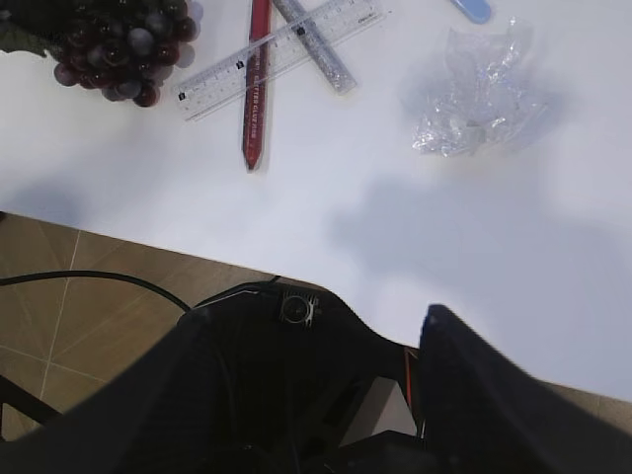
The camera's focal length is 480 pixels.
Lining up the fingers on the plastic sheet at (479, 94) means moving them 4.0 inches to the right and 0.8 inches up.
To line the gripper up with the grapes at (119, 50), it needs to move 5.1 inches to the left.
Along the tool axis, the grapes at (119, 50) sits beyond the tool tip by 10.2 inches.
In the wrist camera image, pointing straight at the grapes at (119, 50) requires the gripper to move up.
